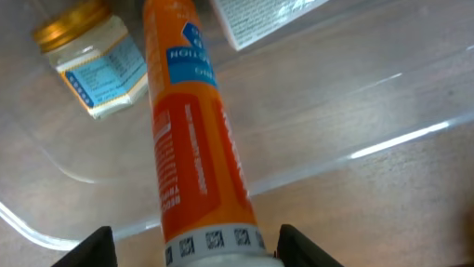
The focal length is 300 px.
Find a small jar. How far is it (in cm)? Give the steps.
Position in the image: (89, 49)
Endpoints: (67, 11), (125, 106)
Apparent size = √((125 - 67)² + (106 - 11)²) = 111 px
Real size ≈ 4.8 cm
Distance from the camera = focal length × real size / apparent size = 300 × 4.8 / 111 = 13.0 cm
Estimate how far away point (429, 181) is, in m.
0.25
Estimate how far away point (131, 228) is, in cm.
25.8
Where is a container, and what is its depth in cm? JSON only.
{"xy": [368, 77], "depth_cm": 19.6}
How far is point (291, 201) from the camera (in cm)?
25.3
